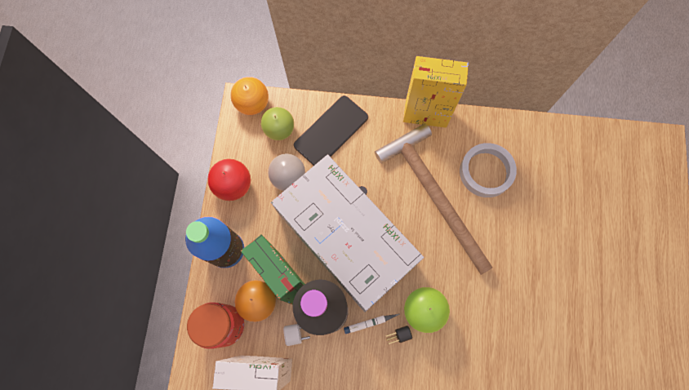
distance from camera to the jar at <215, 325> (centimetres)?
76.4
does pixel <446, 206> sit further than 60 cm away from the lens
yes
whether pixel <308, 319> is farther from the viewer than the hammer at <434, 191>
no
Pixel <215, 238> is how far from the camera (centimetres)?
75.8
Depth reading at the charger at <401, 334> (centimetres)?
82.9
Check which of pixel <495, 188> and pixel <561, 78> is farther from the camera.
pixel <561, 78>
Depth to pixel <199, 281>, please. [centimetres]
88.6
